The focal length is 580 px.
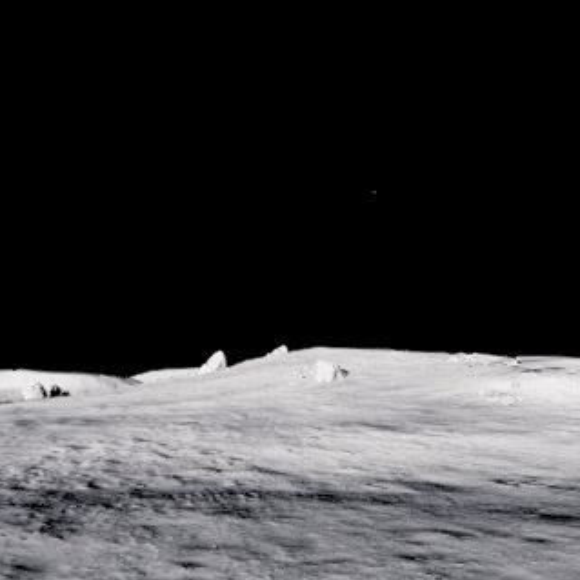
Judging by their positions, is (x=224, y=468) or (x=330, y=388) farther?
(x=330, y=388)

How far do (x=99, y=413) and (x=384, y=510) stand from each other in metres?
42.0

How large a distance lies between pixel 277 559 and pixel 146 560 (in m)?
2.10

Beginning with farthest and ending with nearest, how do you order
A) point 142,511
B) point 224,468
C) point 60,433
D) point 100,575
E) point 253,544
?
point 60,433 → point 224,468 → point 142,511 → point 253,544 → point 100,575

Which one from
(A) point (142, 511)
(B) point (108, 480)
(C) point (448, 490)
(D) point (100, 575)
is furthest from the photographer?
(B) point (108, 480)

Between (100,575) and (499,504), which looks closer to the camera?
(100,575)

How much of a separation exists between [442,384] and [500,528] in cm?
3867

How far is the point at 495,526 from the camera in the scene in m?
11.5

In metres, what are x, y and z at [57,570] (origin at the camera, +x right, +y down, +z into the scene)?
(-3.51, 4.38, 9.25)

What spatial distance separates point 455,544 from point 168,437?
23.4 metres

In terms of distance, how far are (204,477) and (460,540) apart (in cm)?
1127

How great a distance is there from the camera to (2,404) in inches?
2916

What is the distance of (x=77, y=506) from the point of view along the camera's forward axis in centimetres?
1487

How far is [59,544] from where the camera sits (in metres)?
10.9

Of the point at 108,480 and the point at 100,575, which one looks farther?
the point at 108,480

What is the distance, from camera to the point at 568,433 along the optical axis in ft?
96.3

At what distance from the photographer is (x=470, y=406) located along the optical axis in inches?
1545

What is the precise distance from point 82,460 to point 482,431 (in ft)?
64.9

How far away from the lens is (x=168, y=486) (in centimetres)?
1788

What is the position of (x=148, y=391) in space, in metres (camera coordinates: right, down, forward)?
(-15.58, 12.30, 69.75)

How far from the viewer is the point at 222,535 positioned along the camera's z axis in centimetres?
1130

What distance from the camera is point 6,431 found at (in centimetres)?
3596

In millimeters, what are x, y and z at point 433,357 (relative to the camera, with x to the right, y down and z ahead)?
(17014, 8213, 66428)
